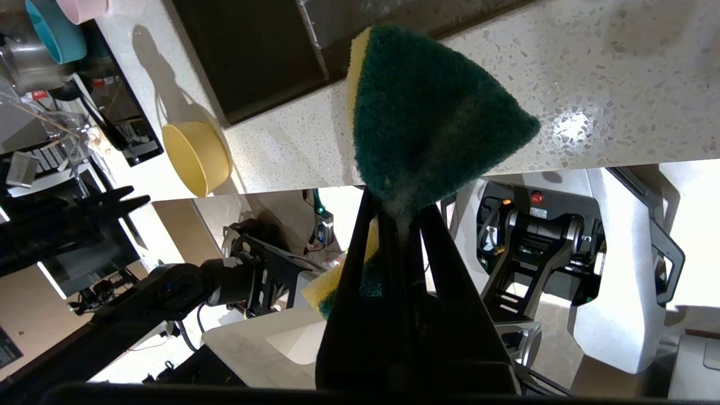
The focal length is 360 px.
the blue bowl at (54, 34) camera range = 26.6 inches.
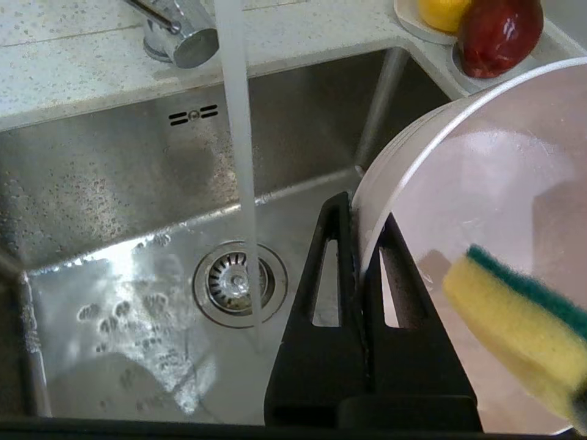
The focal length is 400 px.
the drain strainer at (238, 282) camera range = 19.9 inches.
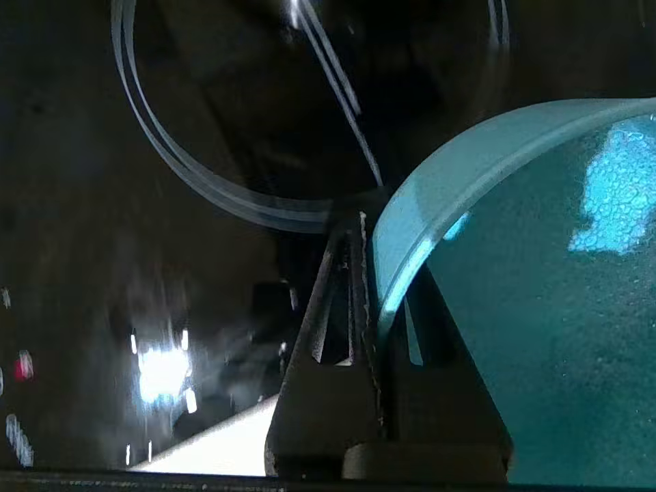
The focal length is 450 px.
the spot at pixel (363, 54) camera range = 9.4 inches.
